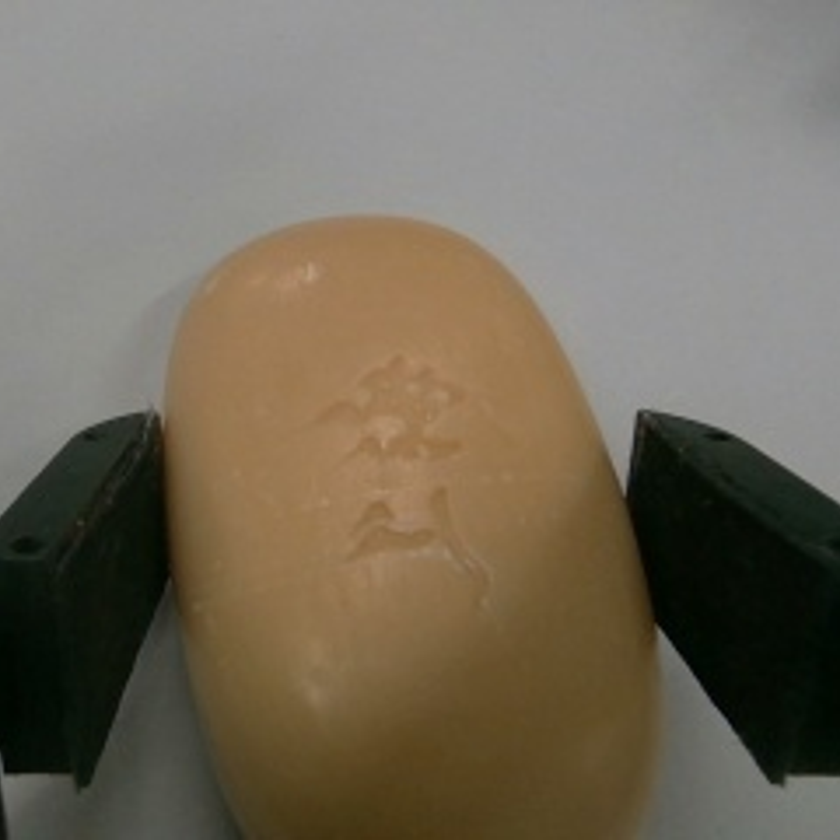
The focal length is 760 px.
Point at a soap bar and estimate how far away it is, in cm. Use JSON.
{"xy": [411, 582], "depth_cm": 7.5}
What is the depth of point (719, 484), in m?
0.078
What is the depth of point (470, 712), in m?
0.071
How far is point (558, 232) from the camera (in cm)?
13.8
